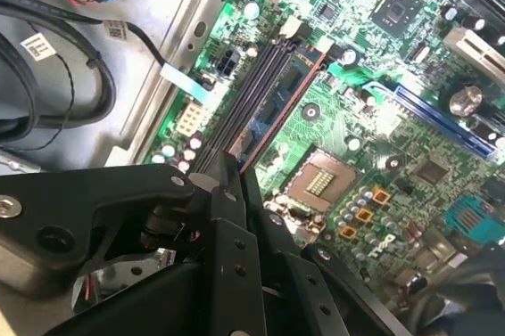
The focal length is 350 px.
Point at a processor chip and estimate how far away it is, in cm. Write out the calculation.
Location: (323, 177)
Edge pixels: (304, 204), (337, 161)
Size in pixels = sqrt((337 - 304)**2 + (204 - 161)**2) = 54 px
Real size ~ 3.9 cm
Distance from the camera = focal length * real size / size in pixels = 350 * 3.9 / 54 = 25.3 cm
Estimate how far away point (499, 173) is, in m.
0.256
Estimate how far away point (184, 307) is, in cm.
7.5
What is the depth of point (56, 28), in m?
0.189
